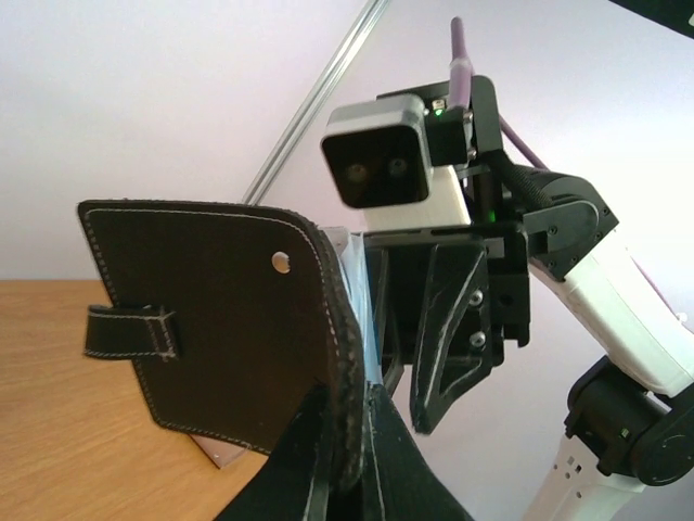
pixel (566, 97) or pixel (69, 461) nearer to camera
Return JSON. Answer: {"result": "pixel (69, 461)"}
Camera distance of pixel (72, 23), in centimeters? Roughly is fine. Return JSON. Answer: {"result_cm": 49}
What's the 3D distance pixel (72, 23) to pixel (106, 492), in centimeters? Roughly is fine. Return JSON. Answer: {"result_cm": 53}
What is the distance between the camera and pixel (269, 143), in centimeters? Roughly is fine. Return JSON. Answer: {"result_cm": 91}
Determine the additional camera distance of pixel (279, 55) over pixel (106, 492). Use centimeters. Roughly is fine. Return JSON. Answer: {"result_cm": 34}
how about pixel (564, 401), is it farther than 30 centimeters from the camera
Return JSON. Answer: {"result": true}
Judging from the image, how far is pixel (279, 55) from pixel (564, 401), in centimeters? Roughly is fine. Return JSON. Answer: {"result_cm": 80}
